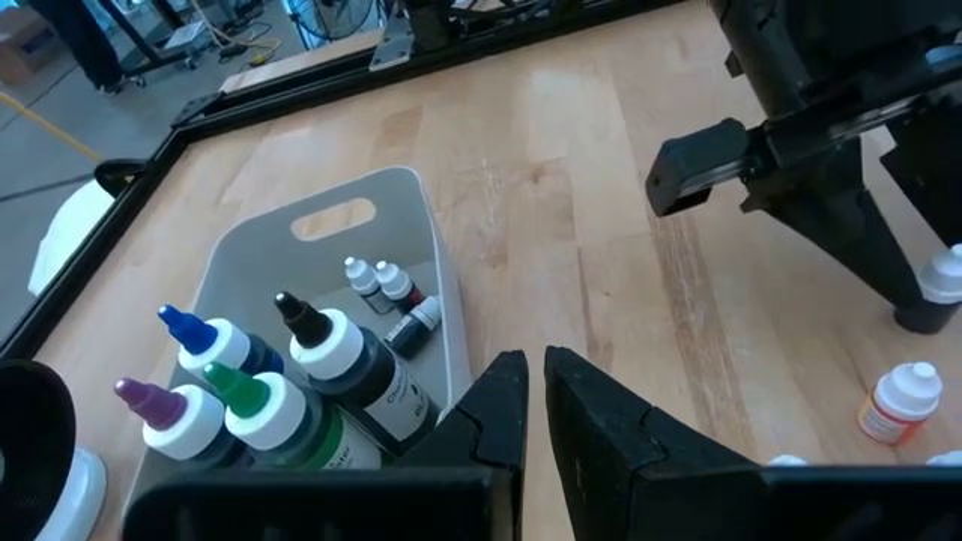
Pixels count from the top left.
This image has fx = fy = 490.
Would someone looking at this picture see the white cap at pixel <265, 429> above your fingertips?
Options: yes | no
no
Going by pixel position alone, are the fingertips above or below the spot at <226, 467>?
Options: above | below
above
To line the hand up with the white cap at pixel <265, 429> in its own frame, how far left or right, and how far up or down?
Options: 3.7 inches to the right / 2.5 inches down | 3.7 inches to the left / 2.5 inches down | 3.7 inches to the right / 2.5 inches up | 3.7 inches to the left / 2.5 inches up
3.7 inches to the left / 2.5 inches down
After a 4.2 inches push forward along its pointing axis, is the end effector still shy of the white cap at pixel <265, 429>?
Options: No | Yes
No
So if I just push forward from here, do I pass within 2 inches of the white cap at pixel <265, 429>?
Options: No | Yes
No
